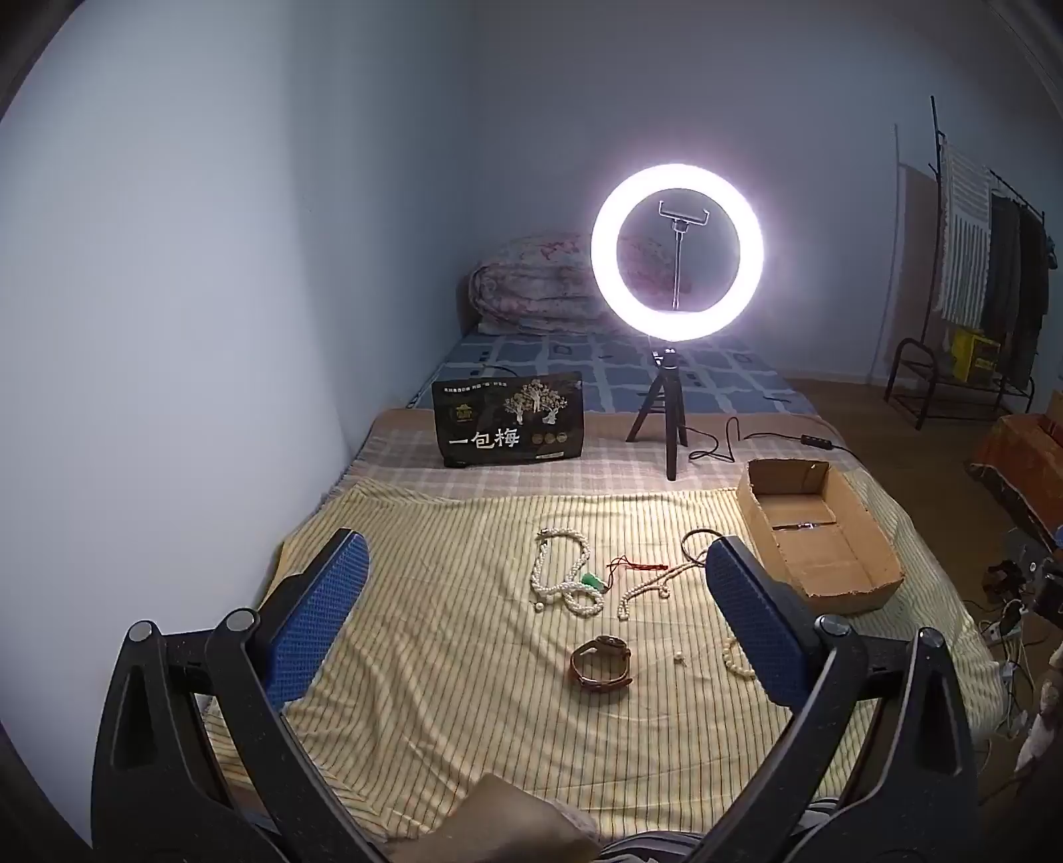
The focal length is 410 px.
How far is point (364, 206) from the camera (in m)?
0.659
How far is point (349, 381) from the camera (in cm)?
67.3
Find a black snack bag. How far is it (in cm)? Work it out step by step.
Position in the image: (489, 421)
Opposite edges: (436, 424), (582, 415)
Apparent size = √((582 − 436)² + (424 − 415)²) = 146 px
Real size ≈ 23.5 cm
Distance = focal length × real size / apparent size = 410 × 23.5 / 146 = 66.0 cm
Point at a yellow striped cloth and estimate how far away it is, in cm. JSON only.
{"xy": [440, 684], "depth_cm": 33.1}
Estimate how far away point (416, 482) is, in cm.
62.5
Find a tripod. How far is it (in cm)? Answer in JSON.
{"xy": [666, 382], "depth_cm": 61.9}
